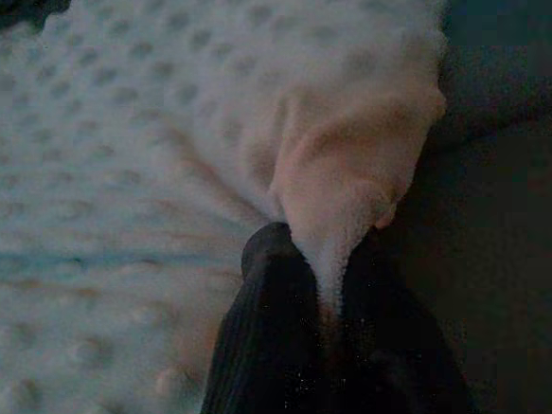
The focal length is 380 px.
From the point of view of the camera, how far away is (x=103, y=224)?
122 millimetres

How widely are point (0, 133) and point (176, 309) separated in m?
0.14

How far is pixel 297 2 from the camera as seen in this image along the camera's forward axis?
0.13 metres

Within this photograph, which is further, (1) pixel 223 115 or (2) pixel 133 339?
(1) pixel 223 115

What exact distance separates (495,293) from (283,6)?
4.68 inches

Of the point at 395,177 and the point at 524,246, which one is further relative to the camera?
the point at 524,246

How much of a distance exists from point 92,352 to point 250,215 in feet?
0.17

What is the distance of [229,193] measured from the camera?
11.2 cm

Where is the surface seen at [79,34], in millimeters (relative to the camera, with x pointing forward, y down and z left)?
(190, -85, 97)

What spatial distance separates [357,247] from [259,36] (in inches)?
3.87

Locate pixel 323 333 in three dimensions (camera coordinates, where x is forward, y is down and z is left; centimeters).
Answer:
(6.8, 2.2, -0.8)

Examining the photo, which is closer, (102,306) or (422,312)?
(422,312)

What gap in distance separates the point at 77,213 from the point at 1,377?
0.05 m

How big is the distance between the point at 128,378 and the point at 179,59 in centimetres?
12.1

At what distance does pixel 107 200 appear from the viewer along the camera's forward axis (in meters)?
0.13

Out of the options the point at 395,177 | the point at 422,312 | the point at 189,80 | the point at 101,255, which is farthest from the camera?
the point at 189,80

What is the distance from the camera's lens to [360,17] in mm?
123

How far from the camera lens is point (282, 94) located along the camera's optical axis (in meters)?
0.11

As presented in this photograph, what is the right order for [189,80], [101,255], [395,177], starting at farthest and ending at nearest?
[189,80], [101,255], [395,177]

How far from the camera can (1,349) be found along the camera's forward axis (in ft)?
0.34

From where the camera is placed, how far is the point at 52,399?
90mm

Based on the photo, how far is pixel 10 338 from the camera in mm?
104

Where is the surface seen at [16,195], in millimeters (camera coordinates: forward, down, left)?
(146, -4, 98)
